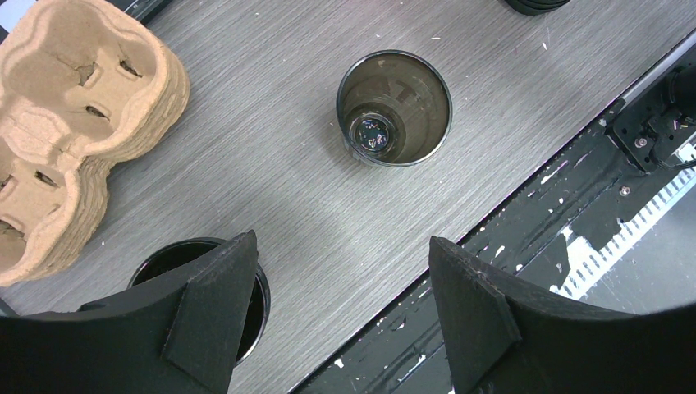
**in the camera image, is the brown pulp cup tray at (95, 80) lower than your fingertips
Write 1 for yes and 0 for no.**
0

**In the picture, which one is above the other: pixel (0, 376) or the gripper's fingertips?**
the gripper's fingertips

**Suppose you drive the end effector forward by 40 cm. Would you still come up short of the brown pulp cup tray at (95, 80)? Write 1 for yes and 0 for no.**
0

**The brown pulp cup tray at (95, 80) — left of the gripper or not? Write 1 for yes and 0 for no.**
1

